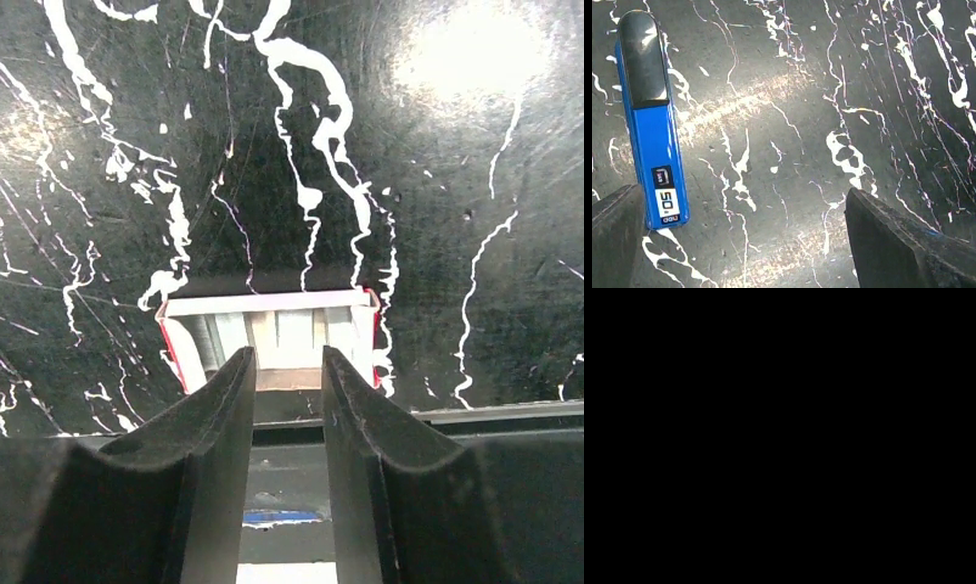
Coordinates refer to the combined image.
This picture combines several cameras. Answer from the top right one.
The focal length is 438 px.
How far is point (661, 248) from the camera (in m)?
0.322
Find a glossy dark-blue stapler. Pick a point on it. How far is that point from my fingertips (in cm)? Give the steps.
Where the fingertips would meet: at (744, 198), depth ≈ 14.9 cm
Glossy dark-blue stapler: at (652, 137), depth ≈ 28.7 cm
Ahead = object depth - fingertip depth = 28.7 - 14.9 = 13.8 cm
Right of the fingertips ≈ -6.2 cm
Down from the fingertips ≈ -2.3 cm
Straight-line distance = √(ahead² + right² + down²) = √(13.8² + (-6.2)² + (-2.3)²) = 15.3 cm
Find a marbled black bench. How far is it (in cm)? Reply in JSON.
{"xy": [869, 76], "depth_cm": 37.7}
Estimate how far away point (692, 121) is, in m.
0.339
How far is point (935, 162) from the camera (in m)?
0.381
